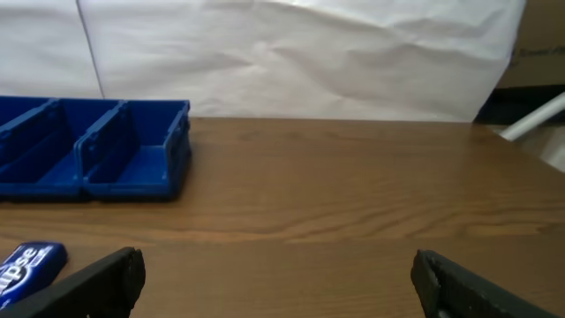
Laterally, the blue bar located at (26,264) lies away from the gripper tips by 22 centimeters to the left.
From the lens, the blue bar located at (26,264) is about 24 centimeters away.
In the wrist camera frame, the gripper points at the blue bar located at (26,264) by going down.
